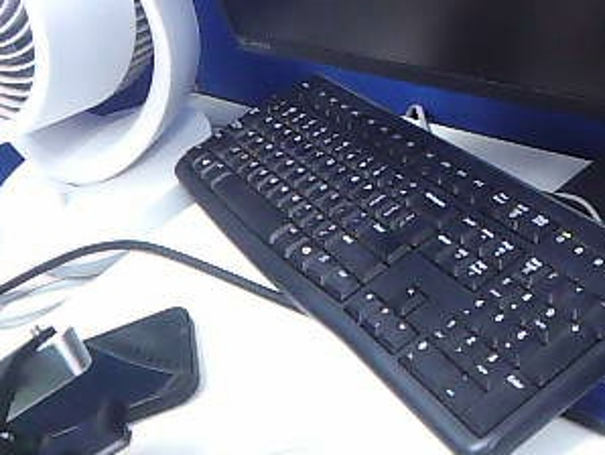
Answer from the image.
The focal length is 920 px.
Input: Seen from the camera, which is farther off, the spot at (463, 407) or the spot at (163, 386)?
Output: spot at (163, 386)
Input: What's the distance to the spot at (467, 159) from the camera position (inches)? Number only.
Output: 23.7
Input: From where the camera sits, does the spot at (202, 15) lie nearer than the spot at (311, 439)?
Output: no
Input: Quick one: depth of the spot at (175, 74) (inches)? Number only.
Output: 30.9
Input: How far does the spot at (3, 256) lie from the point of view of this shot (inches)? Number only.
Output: 34.4
